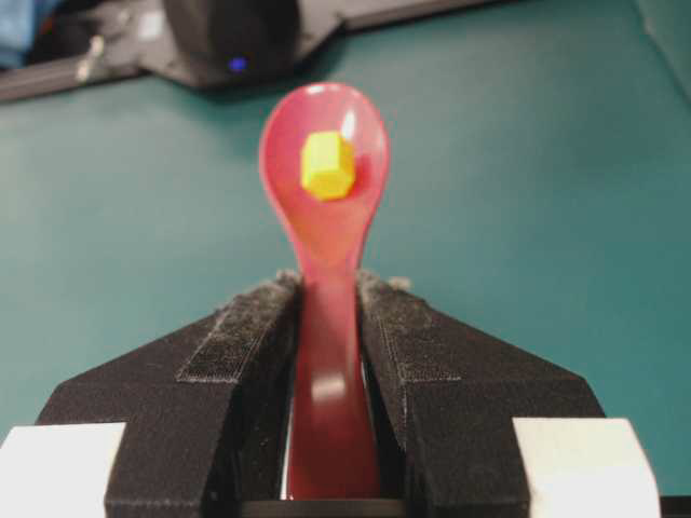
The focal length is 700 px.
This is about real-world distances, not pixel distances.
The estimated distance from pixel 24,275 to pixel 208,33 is 28 cm.
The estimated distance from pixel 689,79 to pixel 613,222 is 18 cm.
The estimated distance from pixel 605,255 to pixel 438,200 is 13 cm.
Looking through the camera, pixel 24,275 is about 54 cm away.
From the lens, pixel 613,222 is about 52 cm away.
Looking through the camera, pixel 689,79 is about 60 cm away.
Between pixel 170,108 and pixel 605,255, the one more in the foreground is pixel 605,255.
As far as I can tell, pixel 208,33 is 65 cm from the camera.
